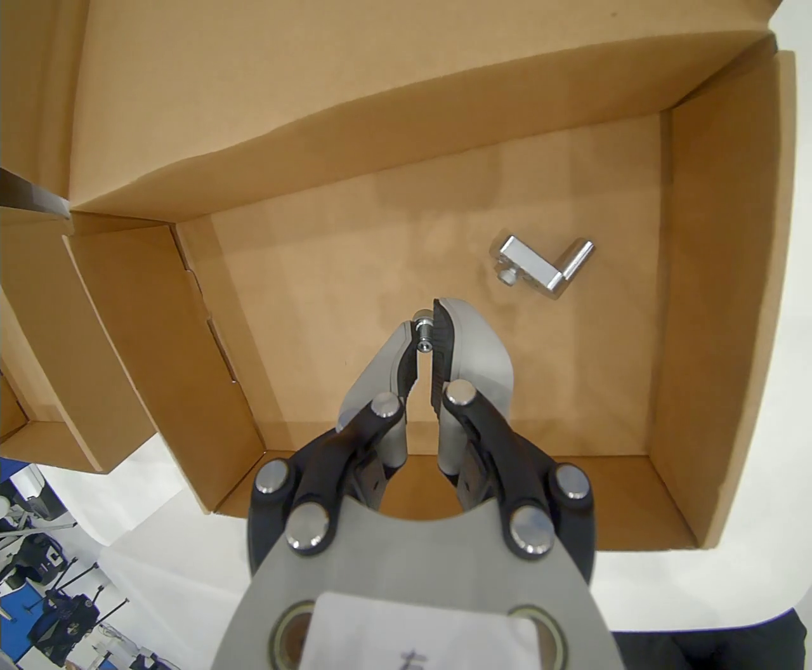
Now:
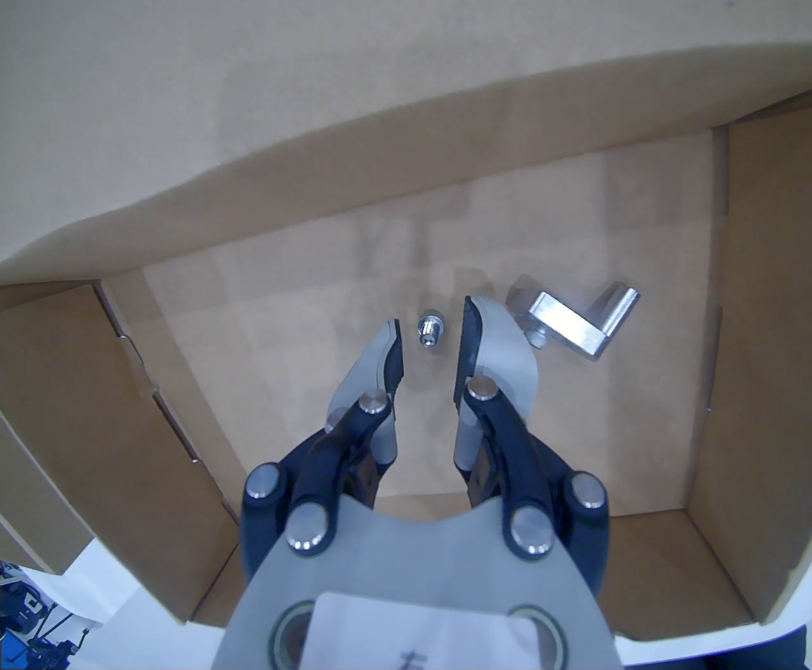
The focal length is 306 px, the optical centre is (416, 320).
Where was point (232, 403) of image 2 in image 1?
[268, 332]
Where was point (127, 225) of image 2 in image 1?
[218, 167]
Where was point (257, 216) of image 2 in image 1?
[304, 171]
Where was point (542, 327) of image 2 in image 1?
[513, 267]
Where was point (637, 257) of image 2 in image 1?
[597, 217]
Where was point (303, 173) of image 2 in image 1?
[341, 134]
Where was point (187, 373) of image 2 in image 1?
[236, 304]
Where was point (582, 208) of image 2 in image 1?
[552, 176]
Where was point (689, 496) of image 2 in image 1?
[651, 441]
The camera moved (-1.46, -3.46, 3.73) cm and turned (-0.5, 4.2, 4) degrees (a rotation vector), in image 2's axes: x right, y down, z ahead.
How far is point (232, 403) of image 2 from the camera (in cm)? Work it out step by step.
In image 1: (268, 332)
Lens distortion: too large to triangulate
Depth ≈ 17.5 cm
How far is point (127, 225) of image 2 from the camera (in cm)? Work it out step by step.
In image 1: (218, 167)
Lens distortion: too large to triangulate
Depth ≈ 8.9 cm
